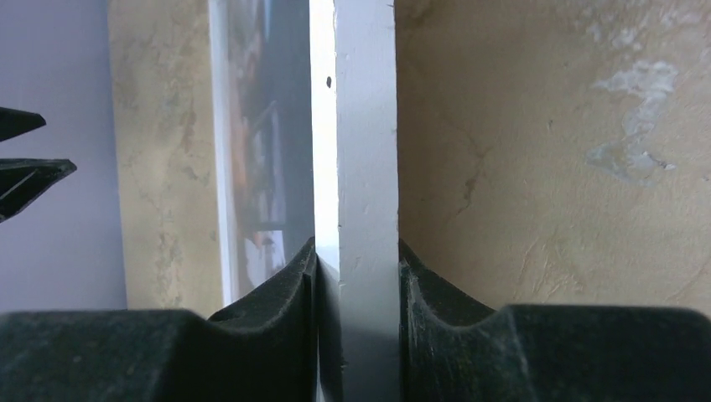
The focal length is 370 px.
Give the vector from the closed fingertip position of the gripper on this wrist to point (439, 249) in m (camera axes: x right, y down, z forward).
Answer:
(0.055, 0.014, 0.100)

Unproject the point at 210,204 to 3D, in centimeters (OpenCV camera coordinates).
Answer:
(-18.7, -0.3, 44.6)

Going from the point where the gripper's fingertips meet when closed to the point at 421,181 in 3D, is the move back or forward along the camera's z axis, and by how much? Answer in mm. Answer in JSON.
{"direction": "forward", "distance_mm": 106}

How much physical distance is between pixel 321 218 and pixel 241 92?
12.59 inches

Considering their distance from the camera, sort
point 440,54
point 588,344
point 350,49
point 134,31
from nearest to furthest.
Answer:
point 588,344, point 350,49, point 440,54, point 134,31

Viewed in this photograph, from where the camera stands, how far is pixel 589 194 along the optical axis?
19.2 cm

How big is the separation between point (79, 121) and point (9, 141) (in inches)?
3.96

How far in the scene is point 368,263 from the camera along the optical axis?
0.344 feet

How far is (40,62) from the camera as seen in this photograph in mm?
596

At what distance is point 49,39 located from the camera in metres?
0.605

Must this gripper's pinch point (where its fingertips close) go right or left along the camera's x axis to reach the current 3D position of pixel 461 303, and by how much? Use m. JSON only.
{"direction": "right", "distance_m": 0.024}

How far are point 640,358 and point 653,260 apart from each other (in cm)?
18.7

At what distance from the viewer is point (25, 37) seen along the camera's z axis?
0.582 metres

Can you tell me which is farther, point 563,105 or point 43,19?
point 43,19

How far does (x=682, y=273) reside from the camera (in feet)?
0.556

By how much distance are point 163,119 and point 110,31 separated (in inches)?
10.48

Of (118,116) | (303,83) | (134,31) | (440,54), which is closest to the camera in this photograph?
(440,54)

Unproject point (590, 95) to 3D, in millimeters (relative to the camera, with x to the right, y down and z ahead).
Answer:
(119, -59, 188)

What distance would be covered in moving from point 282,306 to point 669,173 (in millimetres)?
190

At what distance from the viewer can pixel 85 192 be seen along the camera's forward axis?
0.647m

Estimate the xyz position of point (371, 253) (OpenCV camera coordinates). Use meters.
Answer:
(0.002, 0.013, 0.105)

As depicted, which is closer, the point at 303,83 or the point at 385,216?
the point at 385,216

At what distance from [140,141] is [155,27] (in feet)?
0.575

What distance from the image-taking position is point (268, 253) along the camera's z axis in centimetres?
37.2

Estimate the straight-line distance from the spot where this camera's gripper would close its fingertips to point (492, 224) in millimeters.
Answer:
112

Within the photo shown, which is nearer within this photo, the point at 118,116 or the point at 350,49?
the point at 350,49

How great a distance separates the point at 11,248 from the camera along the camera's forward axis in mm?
578
